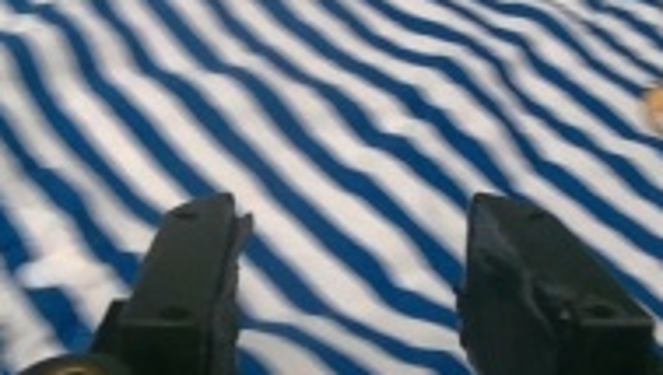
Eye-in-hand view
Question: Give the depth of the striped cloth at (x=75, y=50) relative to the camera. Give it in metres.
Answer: I'd say 0.235 m.

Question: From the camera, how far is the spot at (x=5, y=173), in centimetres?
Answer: Around 18.9 cm.

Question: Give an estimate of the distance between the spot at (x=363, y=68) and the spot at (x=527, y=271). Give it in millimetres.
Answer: Straight line: 177 mm.

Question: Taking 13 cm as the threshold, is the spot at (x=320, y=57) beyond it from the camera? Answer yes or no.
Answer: yes

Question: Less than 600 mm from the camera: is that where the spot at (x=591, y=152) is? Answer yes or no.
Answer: yes

